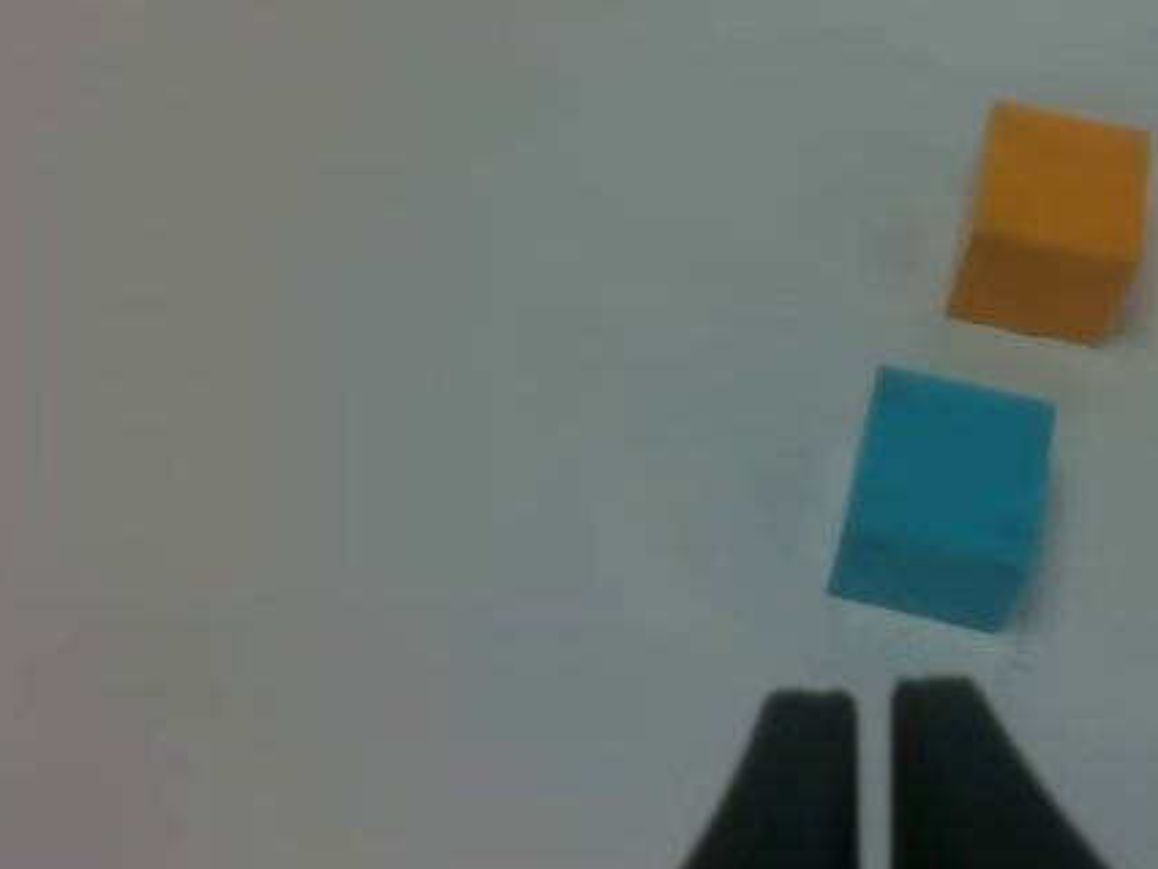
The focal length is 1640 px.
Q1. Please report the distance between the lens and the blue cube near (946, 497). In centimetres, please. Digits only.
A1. 34.7

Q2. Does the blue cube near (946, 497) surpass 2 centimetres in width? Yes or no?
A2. Yes

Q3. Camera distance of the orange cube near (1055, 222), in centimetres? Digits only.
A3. 38.5

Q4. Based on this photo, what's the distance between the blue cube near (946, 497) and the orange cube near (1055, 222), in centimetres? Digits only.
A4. 7.8

